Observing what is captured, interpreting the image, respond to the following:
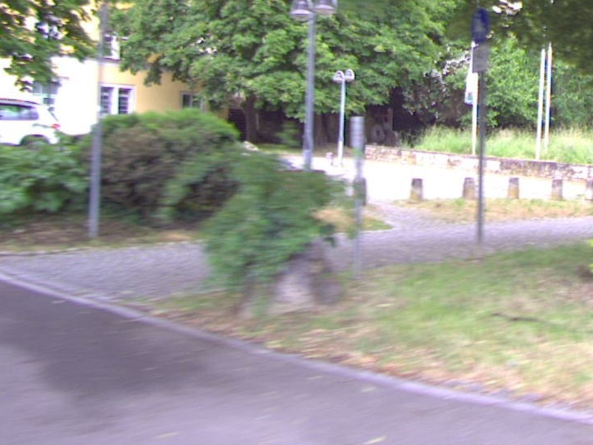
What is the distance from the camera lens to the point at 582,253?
9.06 metres

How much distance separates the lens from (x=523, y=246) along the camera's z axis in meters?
9.74

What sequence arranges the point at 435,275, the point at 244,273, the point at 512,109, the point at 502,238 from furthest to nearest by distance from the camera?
1. the point at 512,109
2. the point at 502,238
3. the point at 435,275
4. the point at 244,273

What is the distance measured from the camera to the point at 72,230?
10699 mm

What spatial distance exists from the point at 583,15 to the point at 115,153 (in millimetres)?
6489

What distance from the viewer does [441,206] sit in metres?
15.2

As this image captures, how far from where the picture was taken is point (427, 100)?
4702 cm

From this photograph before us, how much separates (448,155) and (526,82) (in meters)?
13.5

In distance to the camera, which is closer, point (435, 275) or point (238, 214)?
point (238, 214)

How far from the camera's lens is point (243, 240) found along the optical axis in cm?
623

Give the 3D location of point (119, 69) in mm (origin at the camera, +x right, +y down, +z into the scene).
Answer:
(-9729, -8339, 48043)

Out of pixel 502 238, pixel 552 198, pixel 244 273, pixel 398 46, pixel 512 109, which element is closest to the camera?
pixel 244 273

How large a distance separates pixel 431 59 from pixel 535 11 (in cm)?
2892

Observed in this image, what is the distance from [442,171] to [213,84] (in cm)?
1489

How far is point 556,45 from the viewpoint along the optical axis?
11.1 meters

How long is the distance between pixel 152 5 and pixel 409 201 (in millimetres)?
28728

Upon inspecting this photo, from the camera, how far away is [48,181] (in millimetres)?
11272

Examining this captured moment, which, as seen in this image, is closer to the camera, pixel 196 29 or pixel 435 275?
pixel 435 275

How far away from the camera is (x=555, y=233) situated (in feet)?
39.4

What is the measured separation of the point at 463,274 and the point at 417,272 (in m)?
0.45

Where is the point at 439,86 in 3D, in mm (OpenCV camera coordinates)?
(7927, -7297, 44351)

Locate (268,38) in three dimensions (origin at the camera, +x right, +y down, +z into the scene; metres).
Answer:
(-1.13, -7.70, 35.67)

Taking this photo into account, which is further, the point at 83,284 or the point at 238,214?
the point at 83,284
